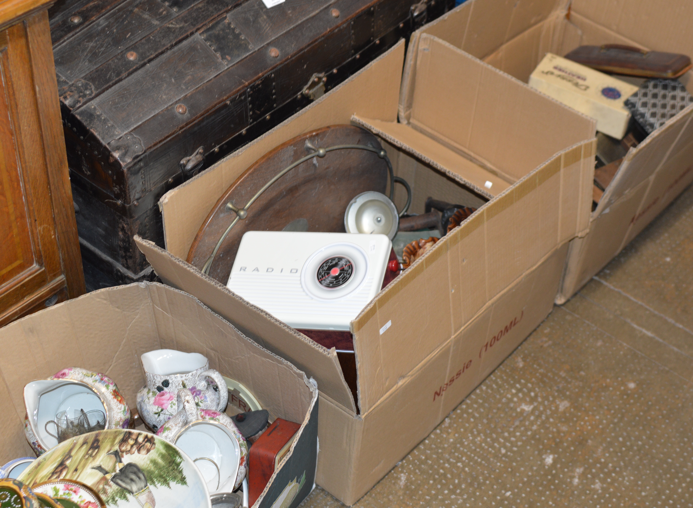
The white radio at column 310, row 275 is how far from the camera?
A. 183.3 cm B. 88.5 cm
A
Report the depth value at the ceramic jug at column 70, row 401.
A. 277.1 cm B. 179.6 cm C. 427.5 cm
B
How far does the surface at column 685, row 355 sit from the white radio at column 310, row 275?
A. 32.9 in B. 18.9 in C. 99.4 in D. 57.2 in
A
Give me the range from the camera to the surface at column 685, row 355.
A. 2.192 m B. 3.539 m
A
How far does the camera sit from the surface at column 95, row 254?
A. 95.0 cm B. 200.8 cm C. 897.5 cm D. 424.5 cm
B
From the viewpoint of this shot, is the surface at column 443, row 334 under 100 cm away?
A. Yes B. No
B
